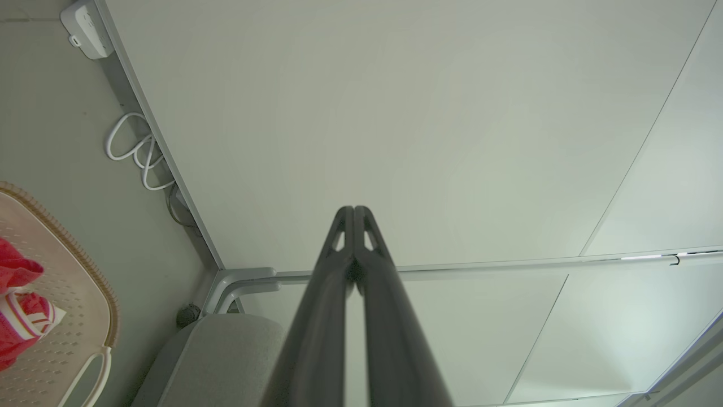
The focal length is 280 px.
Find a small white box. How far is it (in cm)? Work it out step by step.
Location: (81, 20)
Opposite edges: (68, 38), (102, 24)
Span in pixels = √((102 - 68)² + (38 - 24)²) = 37 px
Actual span ≈ 6.6 cm
Distance from the camera = focal length · actual span / span in pixels = 280 · 6.6 / 37 = 49.9 cm
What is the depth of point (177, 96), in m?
0.579
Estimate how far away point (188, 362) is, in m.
0.578
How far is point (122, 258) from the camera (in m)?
0.594
